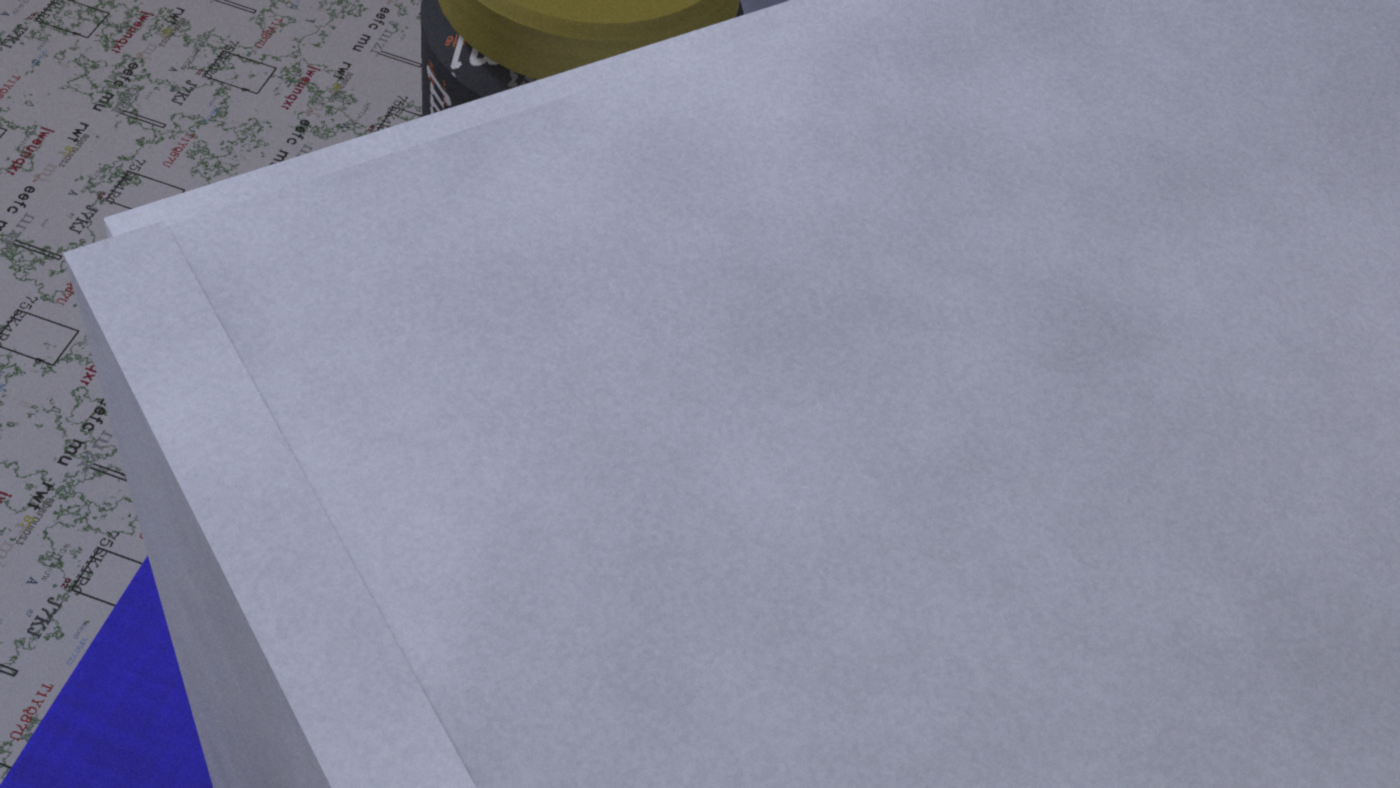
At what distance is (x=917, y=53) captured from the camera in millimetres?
215

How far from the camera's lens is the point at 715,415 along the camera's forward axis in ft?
0.575

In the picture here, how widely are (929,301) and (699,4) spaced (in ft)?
0.362

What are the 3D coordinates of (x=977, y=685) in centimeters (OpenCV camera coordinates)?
(2.7, 2.9, 16.0)

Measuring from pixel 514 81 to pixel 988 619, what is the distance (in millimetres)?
157

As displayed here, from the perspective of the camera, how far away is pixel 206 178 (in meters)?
1.512

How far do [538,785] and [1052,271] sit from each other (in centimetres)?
8.9

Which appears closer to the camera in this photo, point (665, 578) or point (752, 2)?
point (665, 578)

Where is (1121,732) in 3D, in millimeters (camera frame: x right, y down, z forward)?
(41, 33, 159)

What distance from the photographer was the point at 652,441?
0.565ft

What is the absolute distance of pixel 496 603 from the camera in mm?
158

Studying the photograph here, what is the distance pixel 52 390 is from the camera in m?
1.353

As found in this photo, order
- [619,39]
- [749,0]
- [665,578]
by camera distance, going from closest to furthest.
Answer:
[665,578], [619,39], [749,0]

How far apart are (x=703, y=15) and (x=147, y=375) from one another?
141 mm

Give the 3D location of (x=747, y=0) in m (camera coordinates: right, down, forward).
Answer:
(0.011, -0.091, 0.379)

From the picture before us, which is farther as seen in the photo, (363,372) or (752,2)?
(752,2)

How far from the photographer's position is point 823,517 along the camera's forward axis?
16.9 cm

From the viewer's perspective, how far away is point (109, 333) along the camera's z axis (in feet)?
0.562

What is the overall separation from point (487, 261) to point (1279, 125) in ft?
0.351

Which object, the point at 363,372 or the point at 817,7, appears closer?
the point at 363,372

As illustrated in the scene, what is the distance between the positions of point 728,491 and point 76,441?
1264 mm

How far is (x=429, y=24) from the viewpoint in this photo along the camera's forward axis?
29.6 centimetres

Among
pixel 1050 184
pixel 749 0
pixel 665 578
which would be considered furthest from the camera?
pixel 749 0
